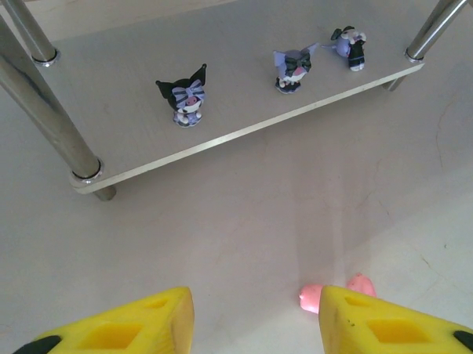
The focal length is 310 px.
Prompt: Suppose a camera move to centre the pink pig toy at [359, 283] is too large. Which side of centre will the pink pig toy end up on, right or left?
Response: Left.

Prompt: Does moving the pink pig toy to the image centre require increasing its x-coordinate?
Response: No.

